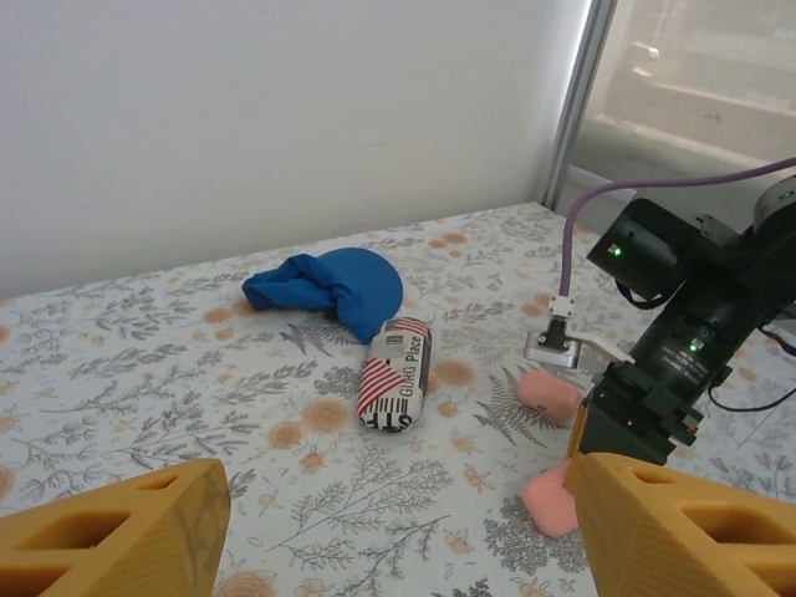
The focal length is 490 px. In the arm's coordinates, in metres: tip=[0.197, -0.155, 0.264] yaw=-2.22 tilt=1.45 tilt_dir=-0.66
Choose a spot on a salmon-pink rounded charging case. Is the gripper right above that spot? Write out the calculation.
Salmon-pink rounded charging case: at (551, 504)
Where the gripper would land: below the picture
Gap right in the picture ≈ 0.137 m
Gap up in the picture ≈ 0.172 m
Picture right, in the arm's axes = (cos(yaw), sin(yaw)) = (cos(-2.22), sin(-2.22)) = (-0.605, -0.797)
Picture up, in the arm's axes = (-sin(yaw), cos(yaw)) = (0.797, -0.605)
Move = gap right × picture right + gap up × picture up = 0.137 × (-0.605, -0.797) + 0.172 × (0.797, -0.605) = (0.054, -0.213) m
Target = tip + move = (0.197, -0.155) + (0.054, -0.213) = (0.251, -0.368) m
Distance to move = √(0.054² + (-0.213)²) = 0.220 m
Lined up (within 0.02 m)? 0.220 ≥ 0.02, so no
